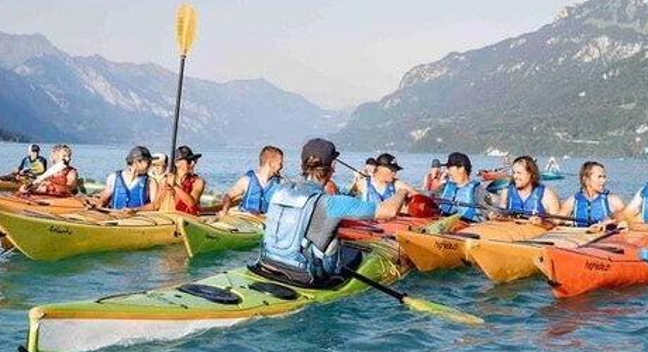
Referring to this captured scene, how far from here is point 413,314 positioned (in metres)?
12.3

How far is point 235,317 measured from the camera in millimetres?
10037

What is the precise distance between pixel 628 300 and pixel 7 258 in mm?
12439

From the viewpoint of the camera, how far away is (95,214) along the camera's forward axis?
61.0 ft

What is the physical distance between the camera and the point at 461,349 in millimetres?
10166

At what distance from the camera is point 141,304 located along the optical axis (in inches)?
363

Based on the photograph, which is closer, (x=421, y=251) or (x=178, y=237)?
(x=421, y=251)

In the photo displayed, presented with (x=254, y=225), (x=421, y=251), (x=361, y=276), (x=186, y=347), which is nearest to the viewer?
(x=186, y=347)

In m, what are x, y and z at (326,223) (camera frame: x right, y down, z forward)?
(0.04, 0.64, 10.80)

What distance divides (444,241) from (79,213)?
28.3 ft

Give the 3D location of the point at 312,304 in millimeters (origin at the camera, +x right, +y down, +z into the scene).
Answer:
(-160, 1835, 11453)

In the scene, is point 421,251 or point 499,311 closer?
point 499,311

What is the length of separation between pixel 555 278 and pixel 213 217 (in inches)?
389

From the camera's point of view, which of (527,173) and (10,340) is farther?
(527,173)

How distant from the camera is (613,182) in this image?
7583cm

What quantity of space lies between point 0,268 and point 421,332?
9.15 m

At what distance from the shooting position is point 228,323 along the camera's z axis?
395 inches

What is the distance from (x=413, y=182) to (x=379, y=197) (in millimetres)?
56167

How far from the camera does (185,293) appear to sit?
10.0 meters

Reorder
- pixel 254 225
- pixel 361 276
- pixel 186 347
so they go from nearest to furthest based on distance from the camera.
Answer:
pixel 186 347
pixel 361 276
pixel 254 225

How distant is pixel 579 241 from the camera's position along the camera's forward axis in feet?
47.2

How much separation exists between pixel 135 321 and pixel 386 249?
698 cm

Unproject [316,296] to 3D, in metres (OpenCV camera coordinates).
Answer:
(-0.10, 1.68, 11.21)
